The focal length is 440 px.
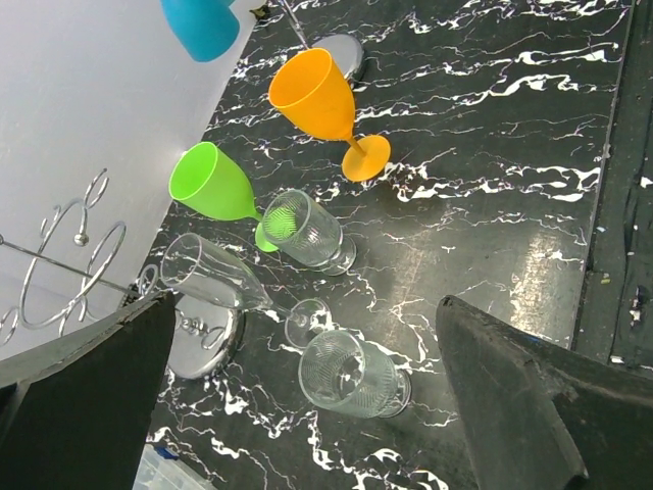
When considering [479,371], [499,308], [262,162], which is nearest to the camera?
[479,371]

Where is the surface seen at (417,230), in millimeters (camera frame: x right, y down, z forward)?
(108, -17, 526)

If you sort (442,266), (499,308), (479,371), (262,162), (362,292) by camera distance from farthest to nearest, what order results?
(262,162), (362,292), (442,266), (499,308), (479,371)

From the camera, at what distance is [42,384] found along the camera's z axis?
0.247ft

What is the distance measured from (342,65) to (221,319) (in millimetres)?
436

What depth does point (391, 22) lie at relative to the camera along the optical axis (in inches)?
28.16

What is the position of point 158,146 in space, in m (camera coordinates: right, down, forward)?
(-0.320, -0.187, 0.828)

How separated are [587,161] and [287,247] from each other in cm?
32.1

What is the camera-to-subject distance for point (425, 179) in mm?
551

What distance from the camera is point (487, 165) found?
51.3cm

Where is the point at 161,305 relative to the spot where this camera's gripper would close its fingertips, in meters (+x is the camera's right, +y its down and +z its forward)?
(-0.044, 0.000, -0.013)

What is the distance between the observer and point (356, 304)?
528 mm

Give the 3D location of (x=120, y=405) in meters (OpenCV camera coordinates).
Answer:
(-0.051, 0.040, 0.107)

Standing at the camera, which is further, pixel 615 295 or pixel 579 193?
pixel 579 193

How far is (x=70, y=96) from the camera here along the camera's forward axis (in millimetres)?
699

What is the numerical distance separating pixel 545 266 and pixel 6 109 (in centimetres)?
74.6

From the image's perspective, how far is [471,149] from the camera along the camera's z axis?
533 mm

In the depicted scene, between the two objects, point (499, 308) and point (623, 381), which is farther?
point (499, 308)

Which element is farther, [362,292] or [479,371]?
[362,292]

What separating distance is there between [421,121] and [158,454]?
0.547 m

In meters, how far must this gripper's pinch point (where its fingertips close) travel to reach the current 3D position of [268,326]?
0.452

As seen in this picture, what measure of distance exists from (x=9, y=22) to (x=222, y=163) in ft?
1.378

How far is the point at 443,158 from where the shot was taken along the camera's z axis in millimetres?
550

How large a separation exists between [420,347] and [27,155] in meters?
0.640

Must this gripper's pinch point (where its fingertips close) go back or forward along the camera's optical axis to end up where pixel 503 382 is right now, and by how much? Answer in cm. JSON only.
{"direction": "back", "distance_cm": 4.9}

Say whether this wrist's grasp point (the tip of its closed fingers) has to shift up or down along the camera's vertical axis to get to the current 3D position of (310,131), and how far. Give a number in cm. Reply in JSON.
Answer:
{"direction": "up", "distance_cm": 15.4}

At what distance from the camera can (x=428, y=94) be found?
60.8 centimetres
